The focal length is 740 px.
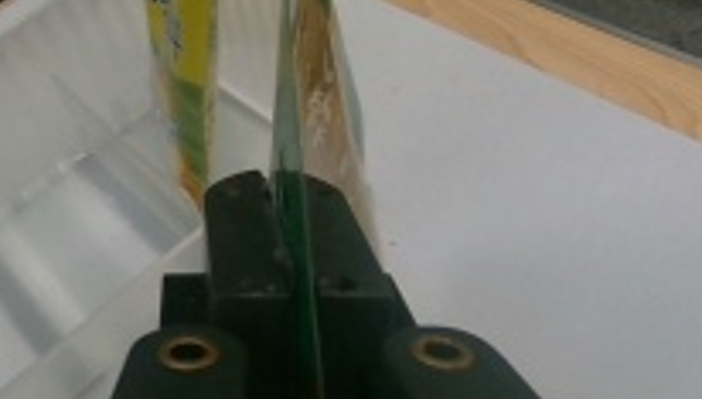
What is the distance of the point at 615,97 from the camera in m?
0.421

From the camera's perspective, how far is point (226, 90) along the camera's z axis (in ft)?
1.392

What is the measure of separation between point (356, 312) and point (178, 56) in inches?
8.40

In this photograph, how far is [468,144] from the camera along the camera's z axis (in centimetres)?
38.5

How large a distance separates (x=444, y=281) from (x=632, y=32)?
114.4 cm

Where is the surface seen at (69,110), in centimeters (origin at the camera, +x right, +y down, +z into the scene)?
(-15.5, -4.9, 38.8)

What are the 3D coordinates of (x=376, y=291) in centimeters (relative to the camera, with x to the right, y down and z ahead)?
(0.2, 1.0, 8.0)

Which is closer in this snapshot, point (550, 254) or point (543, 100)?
point (550, 254)

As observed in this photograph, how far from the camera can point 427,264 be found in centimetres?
34.5

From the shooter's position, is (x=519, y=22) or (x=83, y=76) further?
(x=519, y=22)

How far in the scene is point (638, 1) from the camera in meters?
1.399

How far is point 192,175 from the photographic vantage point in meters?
0.306

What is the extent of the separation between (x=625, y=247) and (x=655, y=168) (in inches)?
1.83

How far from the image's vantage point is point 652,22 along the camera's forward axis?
1364 millimetres

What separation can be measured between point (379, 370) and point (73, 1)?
1.129 feet

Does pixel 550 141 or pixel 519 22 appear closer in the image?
pixel 550 141

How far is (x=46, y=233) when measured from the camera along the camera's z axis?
37.6 centimetres
